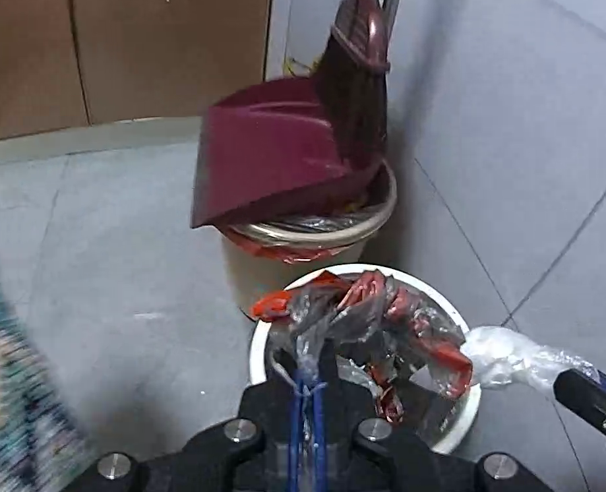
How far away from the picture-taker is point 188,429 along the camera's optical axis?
22.17 inches

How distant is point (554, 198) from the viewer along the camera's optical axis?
12.96 inches

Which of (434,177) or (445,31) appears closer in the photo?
(445,31)

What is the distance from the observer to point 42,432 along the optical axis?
13.5cm

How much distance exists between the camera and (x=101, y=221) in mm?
811

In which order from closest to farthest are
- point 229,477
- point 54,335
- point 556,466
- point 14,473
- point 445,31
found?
point 229,477, point 14,473, point 556,466, point 445,31, point 54,335

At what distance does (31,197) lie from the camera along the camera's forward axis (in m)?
0.828

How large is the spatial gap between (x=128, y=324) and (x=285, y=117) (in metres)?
0.444

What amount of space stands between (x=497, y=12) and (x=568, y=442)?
1.520ft

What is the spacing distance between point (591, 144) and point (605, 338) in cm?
16.8

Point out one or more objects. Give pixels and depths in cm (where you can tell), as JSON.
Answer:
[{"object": "crumpled clear-and-red plastic wrapper", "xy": [380, 321]}, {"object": "small white trash bin", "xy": [465, 417], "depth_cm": 35.7}, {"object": "beige bin", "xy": [287, 262], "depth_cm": 49.2}, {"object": "bag", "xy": [505, 351], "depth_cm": 18.0}, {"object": "maroon dustpan", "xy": [274, 150], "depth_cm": 53.4}]

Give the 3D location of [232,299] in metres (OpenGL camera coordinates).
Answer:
(-0.129, -0.097, -0.732)

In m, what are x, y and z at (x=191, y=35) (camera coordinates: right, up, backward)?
(-0.252, 0.471, -0.800)

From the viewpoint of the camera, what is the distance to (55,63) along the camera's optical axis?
744 millimetres

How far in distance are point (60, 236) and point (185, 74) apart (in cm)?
47.0

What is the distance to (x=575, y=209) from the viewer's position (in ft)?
0.994

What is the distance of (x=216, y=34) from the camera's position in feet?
2.676

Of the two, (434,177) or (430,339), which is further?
(434,177)
